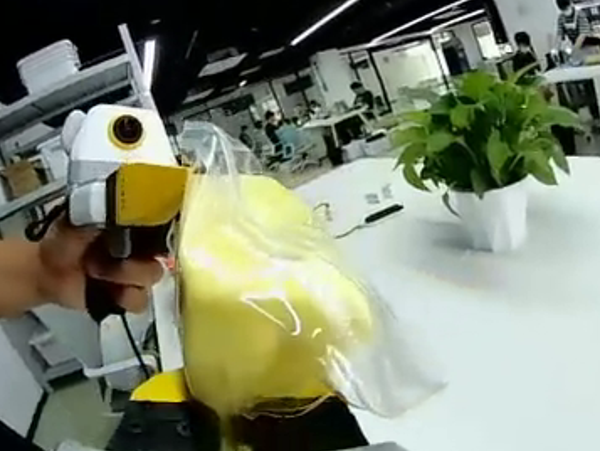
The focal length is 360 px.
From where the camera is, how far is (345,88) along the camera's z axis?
5.66 metres

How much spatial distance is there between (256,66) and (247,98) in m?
0.58

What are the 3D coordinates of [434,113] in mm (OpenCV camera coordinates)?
(233, -182, 549)

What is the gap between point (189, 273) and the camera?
77 millimetres

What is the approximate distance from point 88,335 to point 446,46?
589.8 cm

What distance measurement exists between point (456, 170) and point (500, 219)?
0.12 metres

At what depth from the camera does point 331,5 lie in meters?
4.63

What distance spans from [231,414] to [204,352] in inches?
0.78

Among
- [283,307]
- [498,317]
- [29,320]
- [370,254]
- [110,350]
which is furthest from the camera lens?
[29,320]

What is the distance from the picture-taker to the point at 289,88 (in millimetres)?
5645

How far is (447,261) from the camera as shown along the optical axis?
25.35 inches

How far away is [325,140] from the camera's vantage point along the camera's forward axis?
18.936 feet

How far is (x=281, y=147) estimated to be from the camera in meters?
5.77

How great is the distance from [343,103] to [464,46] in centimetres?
236.6

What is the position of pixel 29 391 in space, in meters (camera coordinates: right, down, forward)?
(-1.795, 1.208, 1.717)

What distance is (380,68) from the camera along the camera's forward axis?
5397 mm

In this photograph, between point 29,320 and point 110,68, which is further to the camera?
point 29,320

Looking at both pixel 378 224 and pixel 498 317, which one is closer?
pixel 498 317

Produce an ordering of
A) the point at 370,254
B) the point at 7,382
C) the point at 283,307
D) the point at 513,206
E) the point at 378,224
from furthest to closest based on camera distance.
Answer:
the point at 7,382 → the point at 378,224 → the point at 370,254 → the point at 513,206 → the point at 283,307

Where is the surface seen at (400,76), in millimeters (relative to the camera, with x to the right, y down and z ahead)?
(1738, -2390, 5317)

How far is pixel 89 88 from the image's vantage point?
1.88 metres

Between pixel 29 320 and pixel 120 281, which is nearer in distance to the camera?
pixel 120 281

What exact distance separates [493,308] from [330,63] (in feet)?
19.06
